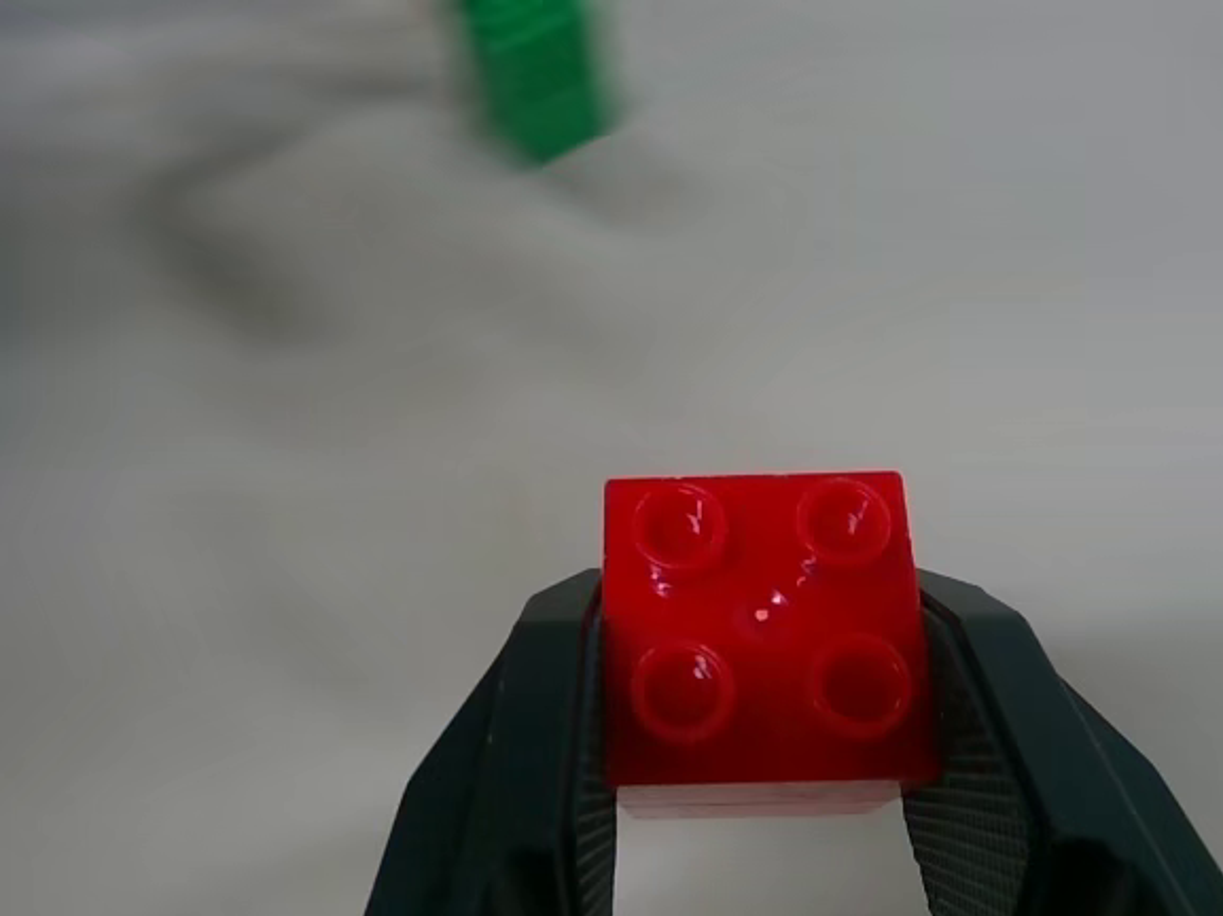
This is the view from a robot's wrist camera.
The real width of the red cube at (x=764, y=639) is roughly 3.0 cm.
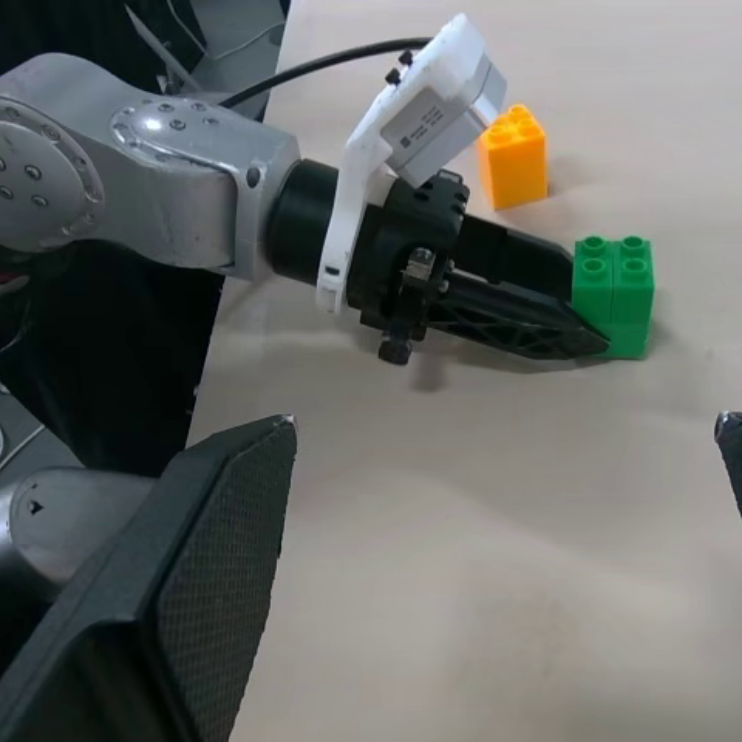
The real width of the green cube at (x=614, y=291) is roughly 2.9 cm.
